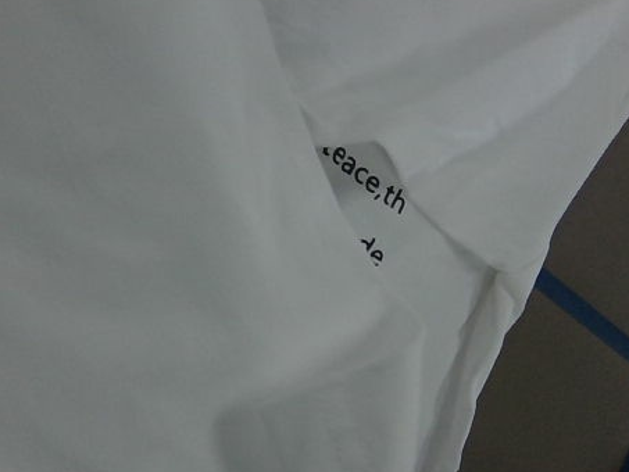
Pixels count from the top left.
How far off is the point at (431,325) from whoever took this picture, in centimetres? about 26 centimetres
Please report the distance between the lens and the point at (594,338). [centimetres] about 31 centimetres
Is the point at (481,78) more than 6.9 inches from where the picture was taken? yep
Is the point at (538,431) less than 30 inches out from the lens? yep
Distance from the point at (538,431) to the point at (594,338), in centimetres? about 5 centimetres
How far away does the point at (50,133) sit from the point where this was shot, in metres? about 0.19 metres
